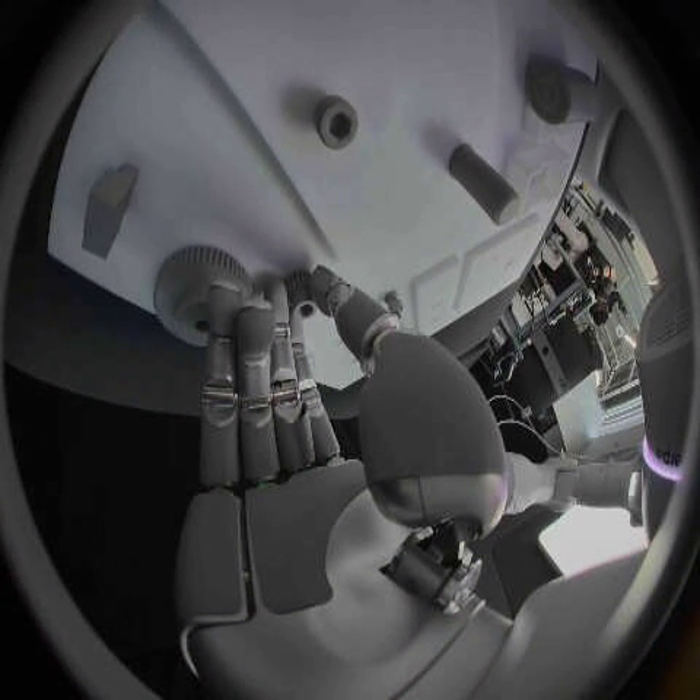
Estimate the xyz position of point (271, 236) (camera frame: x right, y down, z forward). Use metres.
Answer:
(-0.039, -0.049, 0.097)

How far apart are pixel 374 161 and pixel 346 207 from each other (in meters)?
0.023

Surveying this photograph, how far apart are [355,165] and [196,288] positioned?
0.090 m

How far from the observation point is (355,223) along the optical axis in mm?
97

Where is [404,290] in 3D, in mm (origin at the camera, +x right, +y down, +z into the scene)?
(59, -46, 182)

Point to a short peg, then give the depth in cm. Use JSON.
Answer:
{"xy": [481, 181], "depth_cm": 6.2}

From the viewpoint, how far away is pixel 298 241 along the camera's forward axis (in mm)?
105

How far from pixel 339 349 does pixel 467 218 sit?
6.70 inches

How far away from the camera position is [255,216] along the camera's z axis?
83mm

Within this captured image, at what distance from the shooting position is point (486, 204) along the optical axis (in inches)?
2.53

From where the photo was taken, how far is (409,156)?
0.242ft

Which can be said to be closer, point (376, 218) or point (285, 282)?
point (376, 218)

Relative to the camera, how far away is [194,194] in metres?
0.061

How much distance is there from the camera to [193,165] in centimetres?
5.2

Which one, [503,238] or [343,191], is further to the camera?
[503,238]

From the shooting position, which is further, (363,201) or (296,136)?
(363,201)

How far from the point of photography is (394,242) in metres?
0.122

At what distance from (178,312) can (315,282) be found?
0.261 feet
